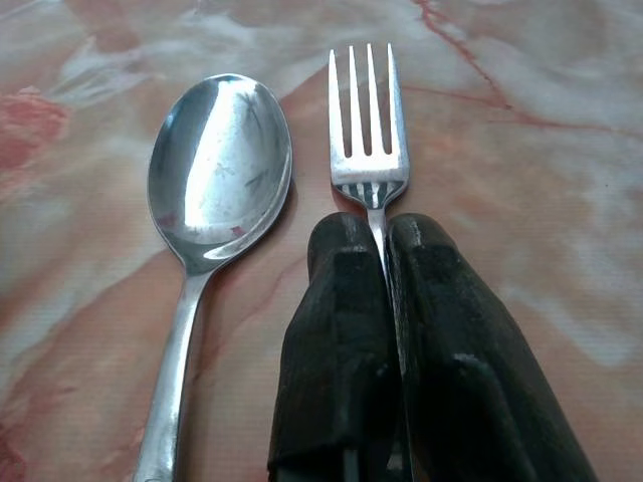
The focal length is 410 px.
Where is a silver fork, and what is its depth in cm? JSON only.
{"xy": [374, 178], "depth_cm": 12.5}
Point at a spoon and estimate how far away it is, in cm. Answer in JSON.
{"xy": [222, 156], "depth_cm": 11.3}
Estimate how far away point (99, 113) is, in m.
0.153
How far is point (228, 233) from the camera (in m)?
0.108
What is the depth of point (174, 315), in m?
0.101
